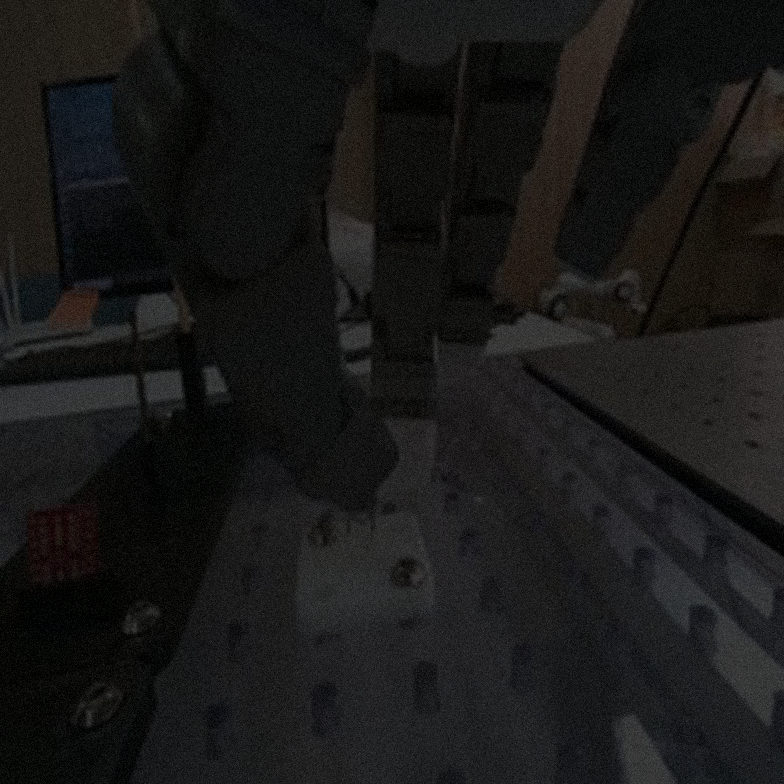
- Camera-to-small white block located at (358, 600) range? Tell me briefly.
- 13.2 cm from the camera.
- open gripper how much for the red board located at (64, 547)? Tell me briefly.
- It measures about 1.9 cm.
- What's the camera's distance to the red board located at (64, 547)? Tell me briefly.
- Roughly 14.0 cm from the viewpoint.
